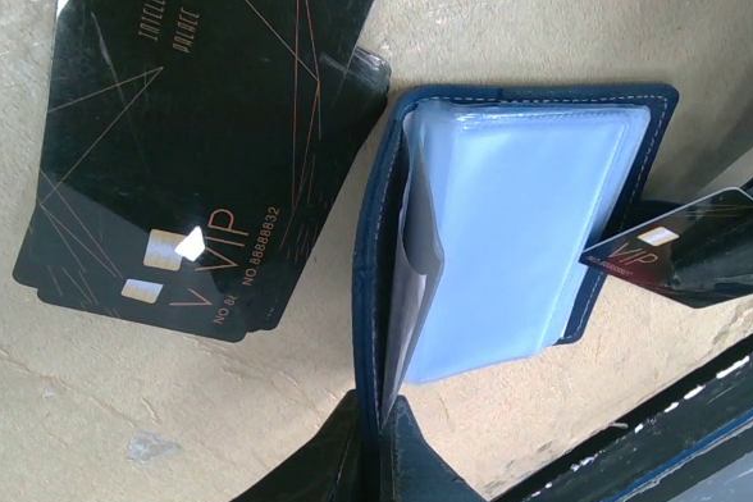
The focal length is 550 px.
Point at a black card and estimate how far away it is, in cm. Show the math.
Location: (219, 95)
Opposite edges: (47, 127), (343, 178)
Apparent size = √((343 − 47)² + (178 − 127)²) = 300 px
True size ≈ 6.5 cm
Distance from the camera = focal length × true size ÷ apparent size = 550 × 6.5 ÷ 300 = 11.9 cm
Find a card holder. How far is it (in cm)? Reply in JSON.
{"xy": [509, 172], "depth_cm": 15.1}
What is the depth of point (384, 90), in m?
0.133
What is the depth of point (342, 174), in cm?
14.5
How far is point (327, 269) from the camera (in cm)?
16.8
